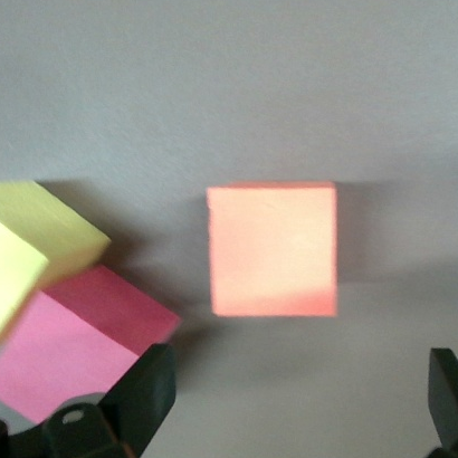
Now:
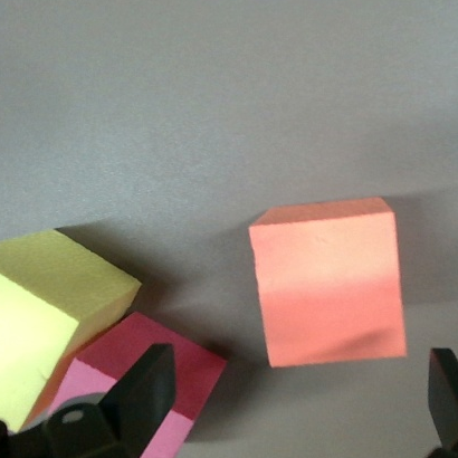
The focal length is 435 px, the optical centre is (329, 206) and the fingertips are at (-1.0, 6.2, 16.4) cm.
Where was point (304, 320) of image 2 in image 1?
[248, 276]
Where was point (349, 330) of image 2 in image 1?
[286, 288]
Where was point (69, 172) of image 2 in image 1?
[55, 131]
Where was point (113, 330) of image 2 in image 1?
[81, 276]
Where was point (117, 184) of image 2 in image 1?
[98, 147]
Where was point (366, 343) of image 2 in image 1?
[301, 301]
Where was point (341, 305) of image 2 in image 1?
[282, 266]
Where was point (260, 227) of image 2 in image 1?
[218, 190]
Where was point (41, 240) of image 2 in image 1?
[23, 190]
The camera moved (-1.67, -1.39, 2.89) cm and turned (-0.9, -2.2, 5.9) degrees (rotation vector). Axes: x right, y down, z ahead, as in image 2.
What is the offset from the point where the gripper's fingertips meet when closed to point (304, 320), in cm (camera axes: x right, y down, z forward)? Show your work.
Same point in image 1: (248, 276)
Lens distortion: small
Corrected for the turn = (248, 276) rotated by (0.9, 2.2, -5.9) degrees = (273, 276)
Disparity in y = 276 − 320 = -44 px
Pixels from centre = 276 − 206 = 70 px
Depth = (focal length × move down − pixels from centre × move ahead) ÷ disparity = (435 × (-1.39) − 70 × 2.89) ÷ (-44) = (-604.65 − 202.3) ÷ (-44) = -806.95 ÷ (-44) = 18.3 cm
Right of the camera = (x − centre x) × depth ÷ focal length = (304 − 329) × 18.3 ÷ 435 = -1.1 cm
Down from the camera = (y − centre y) × depth ÷ focal length = (320 − 206) × 18.3 ÷ 435 = 4.8 cm
Offset = (right, down, depth) − fingertips = (-1.1, 4.8, 18.3) − (-1.0, 6.2, 16.4) = (-0.1, -1.4, 1.9) cm
Between the fingers? no
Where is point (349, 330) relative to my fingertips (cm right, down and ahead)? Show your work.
Same point in image 1: (286, 288)
Lens distortion: small
Corrected for the turn = (286, 288) rotated by (0.9, 2.2, -5.9) degrees = (311, 284)
Disparity in y = 284 − 330 = -46 px
Pixels from centre = 284 − 206 = 78 px
Depth = (focal length × move down − pixels from centre × move ahead) ÷ disparity = (435 × (-1.39) − 78 × 2.89) ÷ (-46) = (-604.65 − 225.42) ÷ (-46) = -830.07 ÷ (-46) = 18.0 cm
Right of the camera = (x − centre x) × depth ÷ focal length = (349 − 329) × 18.0 ÷ 435 = 0.8 cm
Down from the camera = (y − centre y) × depth ÷ focal length = (330 − 206) × 18.0 ÷ 435 = 5.1 cm
Offset = (right, down, depth) − fingertips = (0.8, 5.1, 18.0) − (-1.0, 6.2, 16.4) = (1.8, -1.1, 1.6) cm
Between the fingers? no
